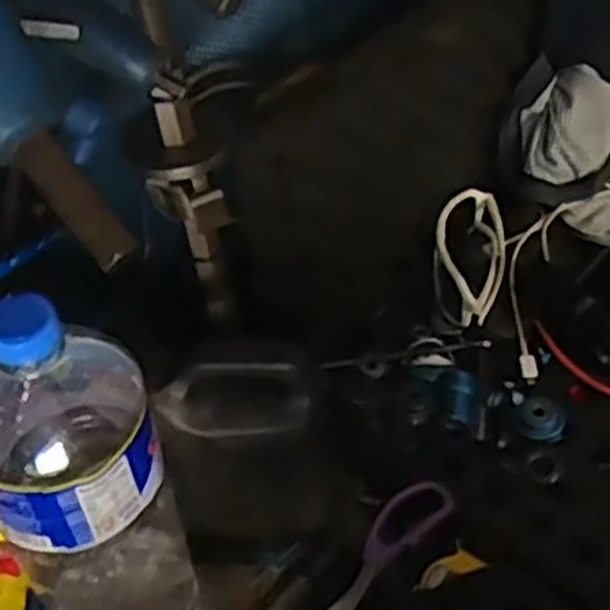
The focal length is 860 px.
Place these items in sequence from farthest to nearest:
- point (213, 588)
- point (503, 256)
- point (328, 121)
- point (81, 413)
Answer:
point (503, 256) > point (213, 588) > point (328, 121) > point (81, 413)

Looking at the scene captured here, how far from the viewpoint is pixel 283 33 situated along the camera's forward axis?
591mm

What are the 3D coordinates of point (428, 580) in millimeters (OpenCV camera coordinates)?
(84, 186, 585)

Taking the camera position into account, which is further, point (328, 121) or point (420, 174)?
point (420, 174)

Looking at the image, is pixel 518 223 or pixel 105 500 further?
pixel 518 223

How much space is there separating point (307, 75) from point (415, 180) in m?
0.181

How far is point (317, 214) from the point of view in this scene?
0.602m

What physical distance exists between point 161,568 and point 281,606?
84mm

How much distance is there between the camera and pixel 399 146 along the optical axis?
0.650m

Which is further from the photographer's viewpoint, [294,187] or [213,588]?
[213,588]

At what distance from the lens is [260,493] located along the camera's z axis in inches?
22.91

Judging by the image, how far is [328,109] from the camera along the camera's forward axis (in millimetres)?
555

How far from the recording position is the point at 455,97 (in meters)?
0.685

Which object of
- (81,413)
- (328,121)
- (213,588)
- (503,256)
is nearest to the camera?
(81,413)

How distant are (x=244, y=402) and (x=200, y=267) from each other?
0.097 metres

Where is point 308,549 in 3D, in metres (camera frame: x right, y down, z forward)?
(0.003, 0.171, 0.615)

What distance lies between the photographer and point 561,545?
1.813 feet

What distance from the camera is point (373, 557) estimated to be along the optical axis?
1.894 ft

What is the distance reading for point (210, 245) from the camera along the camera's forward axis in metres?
0.554

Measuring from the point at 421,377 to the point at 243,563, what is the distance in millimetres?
188

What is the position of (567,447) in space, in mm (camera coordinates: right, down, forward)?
(188, 102, 608)

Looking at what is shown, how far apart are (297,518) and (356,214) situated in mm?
222

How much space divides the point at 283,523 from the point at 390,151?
0.917 ft
